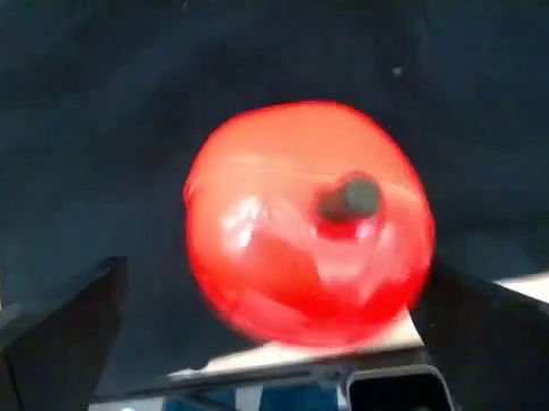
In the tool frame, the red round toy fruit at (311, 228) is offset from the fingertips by 0.4 centimetres right, 2.7 centimetres up and 3.1 centimetres back.
